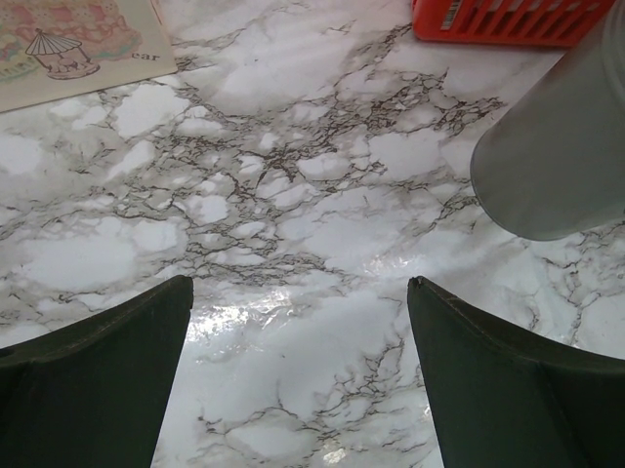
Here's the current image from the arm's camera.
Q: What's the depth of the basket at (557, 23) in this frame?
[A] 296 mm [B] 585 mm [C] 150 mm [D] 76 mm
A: A
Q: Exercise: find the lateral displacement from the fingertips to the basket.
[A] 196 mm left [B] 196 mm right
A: B
